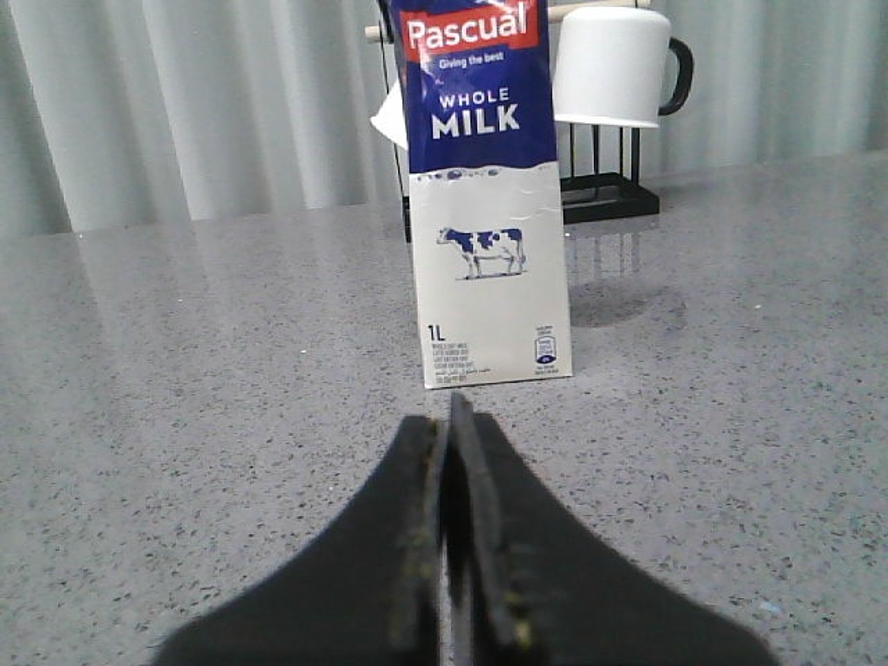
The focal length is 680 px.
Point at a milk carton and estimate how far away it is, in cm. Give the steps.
Location: (473, 56)
Opposite edges: (410, 194), (558, 180)
Size in pixels = sqrt((558 - 410)^2 + (194 - 180)^2) = 149 px
Real size ≈ 6.5 cm
Distance from the camera = focal length * real size / size in pixels = 680 * 6.5 / 149 = 29.7 cm
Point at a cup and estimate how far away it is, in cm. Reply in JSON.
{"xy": [612, 47], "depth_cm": 52.1}
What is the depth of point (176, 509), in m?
0.271
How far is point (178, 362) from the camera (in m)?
0.406
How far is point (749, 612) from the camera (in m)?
0.197
